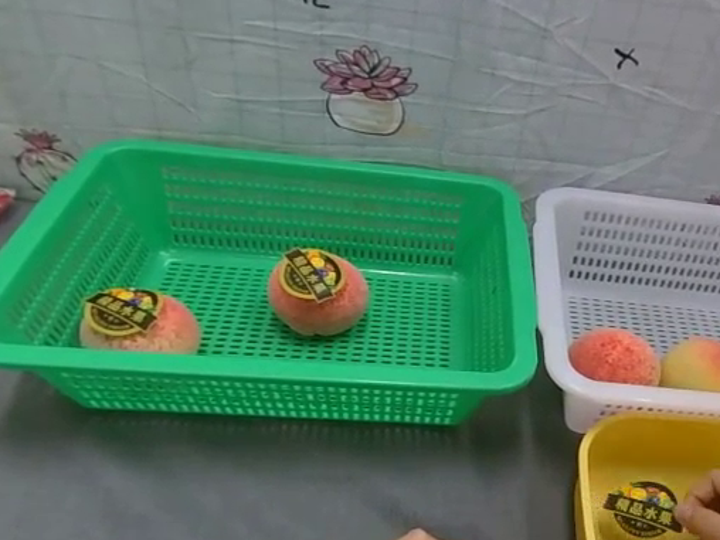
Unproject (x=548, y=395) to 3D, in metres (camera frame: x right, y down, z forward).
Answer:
(0.154, 0.114, 0.531)

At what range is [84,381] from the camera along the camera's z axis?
1.573ft

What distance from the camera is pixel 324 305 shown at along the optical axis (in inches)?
21.01

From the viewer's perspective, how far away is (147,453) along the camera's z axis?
49.0 cm

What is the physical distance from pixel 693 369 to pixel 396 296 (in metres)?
0.27

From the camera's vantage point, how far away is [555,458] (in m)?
0.48

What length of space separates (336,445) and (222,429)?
0.271 ft

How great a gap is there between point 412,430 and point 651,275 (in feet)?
0.96

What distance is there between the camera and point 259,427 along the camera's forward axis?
0.51m

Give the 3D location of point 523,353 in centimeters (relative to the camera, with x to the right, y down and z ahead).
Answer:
(10.7, 6.0, 42.8)

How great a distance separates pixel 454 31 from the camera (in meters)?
0.56

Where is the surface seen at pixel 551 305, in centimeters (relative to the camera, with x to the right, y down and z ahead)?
(13.8, 2.7, 47.1)

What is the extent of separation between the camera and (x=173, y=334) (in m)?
0.51

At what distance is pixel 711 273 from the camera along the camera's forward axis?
602mm

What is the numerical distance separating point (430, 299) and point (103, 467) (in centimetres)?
29.6

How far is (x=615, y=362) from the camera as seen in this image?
1.529 ft
